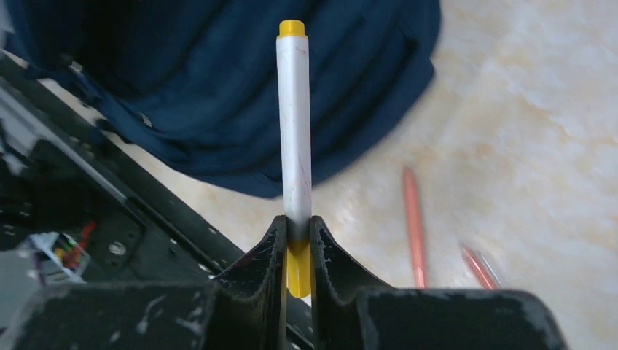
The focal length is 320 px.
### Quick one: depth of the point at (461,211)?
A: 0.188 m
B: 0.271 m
B

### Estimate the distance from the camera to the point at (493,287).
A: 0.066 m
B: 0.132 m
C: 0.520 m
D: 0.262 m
D

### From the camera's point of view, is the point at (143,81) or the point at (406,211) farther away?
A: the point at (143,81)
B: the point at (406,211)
B

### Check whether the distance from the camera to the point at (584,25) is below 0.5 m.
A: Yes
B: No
A

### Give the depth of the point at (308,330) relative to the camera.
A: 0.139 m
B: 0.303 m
B

